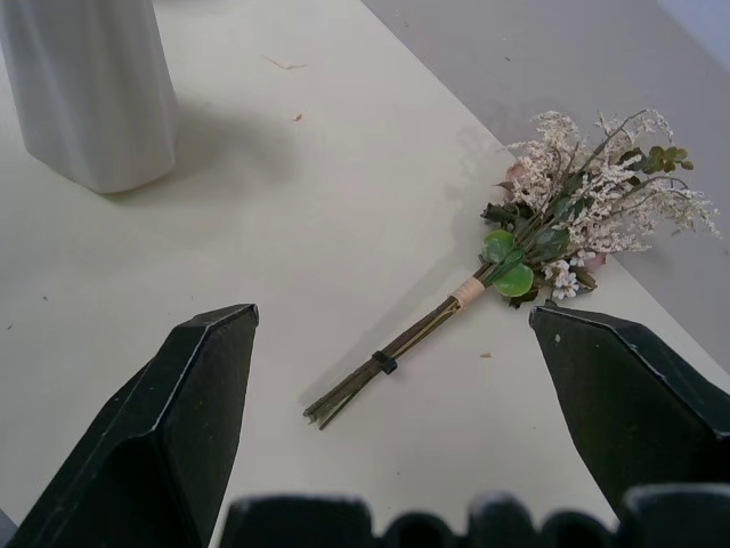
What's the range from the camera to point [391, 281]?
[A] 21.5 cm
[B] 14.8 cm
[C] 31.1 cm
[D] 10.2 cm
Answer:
C
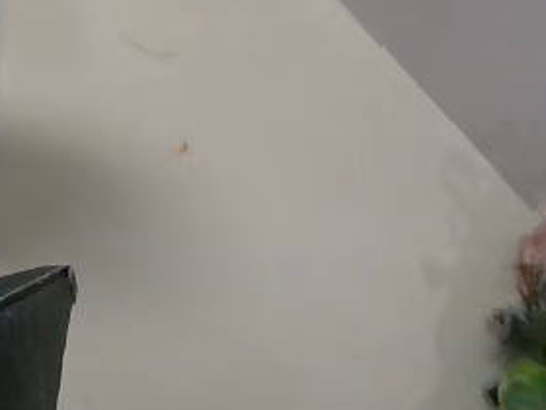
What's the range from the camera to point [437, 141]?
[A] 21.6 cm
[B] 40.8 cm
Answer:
B
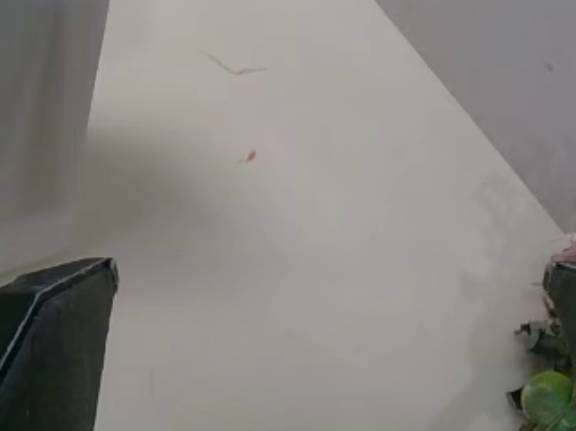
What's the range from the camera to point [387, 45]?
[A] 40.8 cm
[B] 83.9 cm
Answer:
A
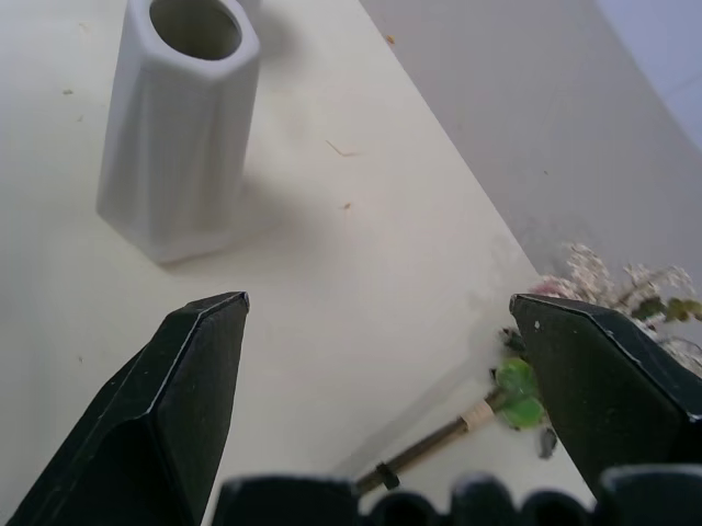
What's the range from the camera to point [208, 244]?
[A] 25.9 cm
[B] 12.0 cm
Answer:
A
